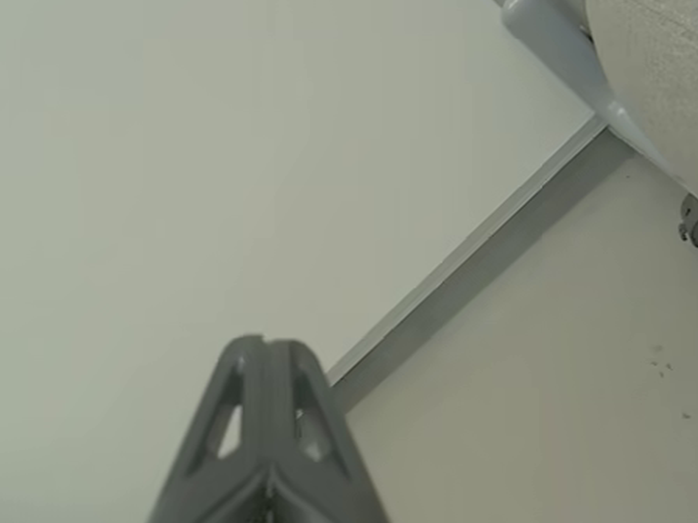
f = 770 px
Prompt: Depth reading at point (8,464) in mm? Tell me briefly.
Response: 962mm, roughly.

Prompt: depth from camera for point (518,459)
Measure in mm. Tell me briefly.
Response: About 755mm.

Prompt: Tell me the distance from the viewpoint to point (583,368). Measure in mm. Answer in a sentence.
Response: It's 760mm away.

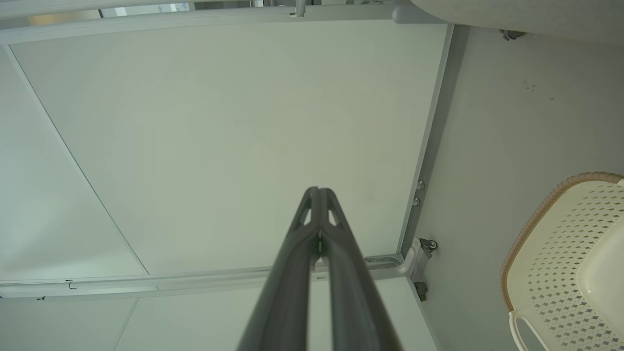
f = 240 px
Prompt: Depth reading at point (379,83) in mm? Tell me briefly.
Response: 706mm, roughly.

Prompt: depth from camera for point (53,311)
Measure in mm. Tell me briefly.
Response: About 923mm.

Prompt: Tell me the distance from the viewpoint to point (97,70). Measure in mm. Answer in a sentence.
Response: It's 634mm away.

